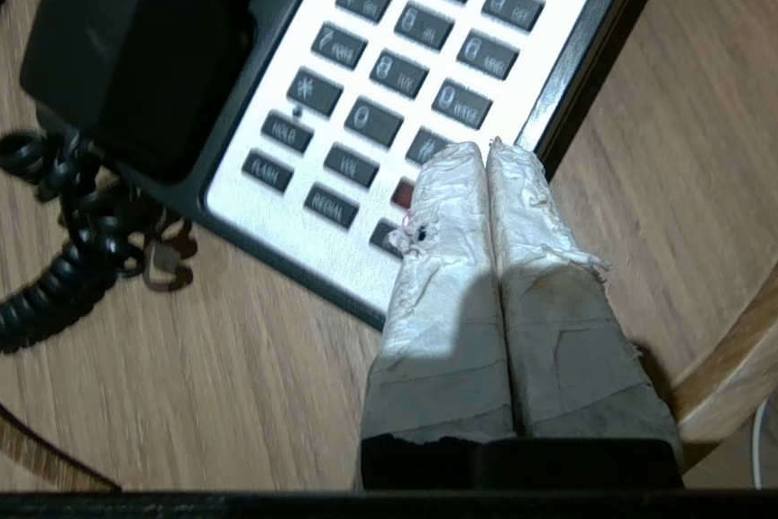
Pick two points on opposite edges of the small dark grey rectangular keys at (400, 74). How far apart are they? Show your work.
Actual span ≈ 1.5 cm
Edges: (375, 62), (421, 84)
Span in the image = sqrt((421 - 375)^2 + (84 - 62)^2) = 51 px
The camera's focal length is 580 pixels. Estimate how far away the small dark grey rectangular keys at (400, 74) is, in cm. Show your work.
Depth = focal length * actual span / span in the image = 580 * 1.5 / 51 = 17.1 cm
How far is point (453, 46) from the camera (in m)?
0.161
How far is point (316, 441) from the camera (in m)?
0.177
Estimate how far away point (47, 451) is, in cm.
18.8
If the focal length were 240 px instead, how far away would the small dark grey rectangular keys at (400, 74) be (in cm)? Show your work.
Depth = focal length * actual span / span in the image = 240 * 1.5 / 51 = 7.1 cm
